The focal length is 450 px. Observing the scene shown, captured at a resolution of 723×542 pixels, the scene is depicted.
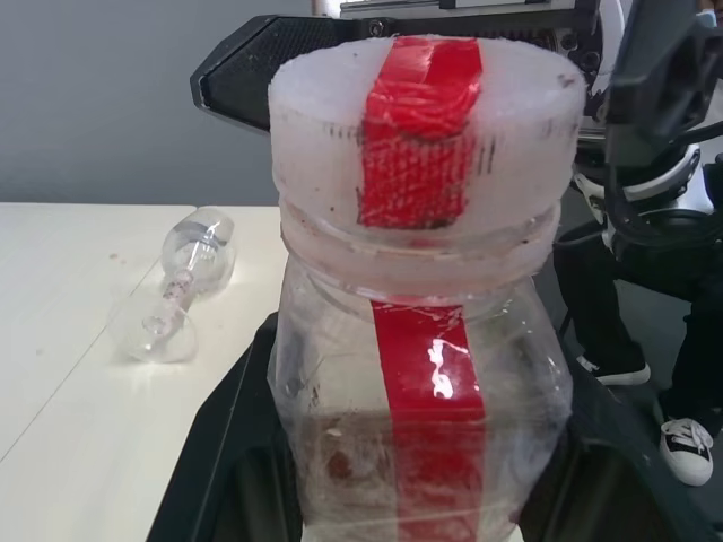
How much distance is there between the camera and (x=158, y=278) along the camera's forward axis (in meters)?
0.449

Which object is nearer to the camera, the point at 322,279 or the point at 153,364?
the point at 322,279

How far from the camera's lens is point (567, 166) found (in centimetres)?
6.2

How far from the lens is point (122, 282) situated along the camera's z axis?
441 millimetres

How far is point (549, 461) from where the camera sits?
0.204 ft

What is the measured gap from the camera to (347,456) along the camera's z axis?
0.200ft

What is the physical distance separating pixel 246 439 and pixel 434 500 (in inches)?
1.10

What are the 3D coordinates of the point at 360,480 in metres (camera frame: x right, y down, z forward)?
(0.000, 0.029, 0.062)

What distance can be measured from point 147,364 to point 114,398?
0.117 feet

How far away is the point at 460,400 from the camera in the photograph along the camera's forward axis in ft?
0.187

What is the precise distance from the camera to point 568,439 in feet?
0.198

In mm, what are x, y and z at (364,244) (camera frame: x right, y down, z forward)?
(0, -4, 59)

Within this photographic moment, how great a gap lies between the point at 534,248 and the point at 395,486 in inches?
1.51

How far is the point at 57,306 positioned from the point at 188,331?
5.27 inches

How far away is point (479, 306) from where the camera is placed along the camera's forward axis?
0.062 meters

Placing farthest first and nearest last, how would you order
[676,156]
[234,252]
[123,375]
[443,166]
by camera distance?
[234,252] → [123,375] → [676,156] → [443,166]

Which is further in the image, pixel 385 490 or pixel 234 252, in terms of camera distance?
pixel 234 252

